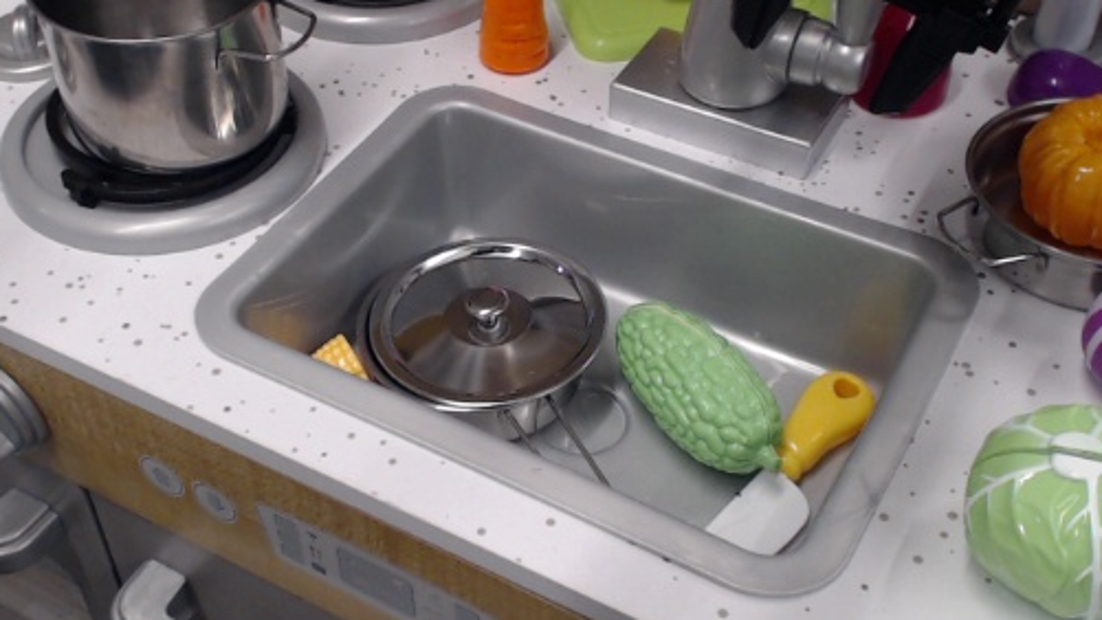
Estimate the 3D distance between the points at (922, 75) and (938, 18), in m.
0.024
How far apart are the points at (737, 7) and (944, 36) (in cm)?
7.2
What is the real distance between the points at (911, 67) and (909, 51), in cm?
0.6
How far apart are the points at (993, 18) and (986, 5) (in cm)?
0.6
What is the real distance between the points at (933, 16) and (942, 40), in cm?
0.9
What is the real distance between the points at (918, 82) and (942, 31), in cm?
2.3
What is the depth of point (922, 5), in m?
0.431
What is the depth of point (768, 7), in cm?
46.9
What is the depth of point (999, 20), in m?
0.423
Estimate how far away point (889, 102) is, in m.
0.455
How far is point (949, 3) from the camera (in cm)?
42.1
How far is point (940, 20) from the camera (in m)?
0.421
